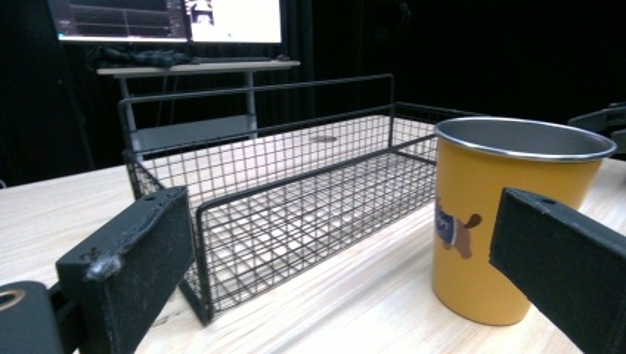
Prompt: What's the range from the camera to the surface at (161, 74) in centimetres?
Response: About 141.8 centimetres from the camera.

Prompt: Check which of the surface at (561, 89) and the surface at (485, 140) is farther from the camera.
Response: That's the surface at (561, 89).

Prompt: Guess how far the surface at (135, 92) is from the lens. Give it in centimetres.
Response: Estimated at 189.5 centimetres.

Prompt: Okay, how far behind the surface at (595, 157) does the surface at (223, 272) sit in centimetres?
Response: Roughly 10.0 centimetres farther from the camera.

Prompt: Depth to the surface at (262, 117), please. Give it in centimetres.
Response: It's roughly 267.3 centimetres from the lens.

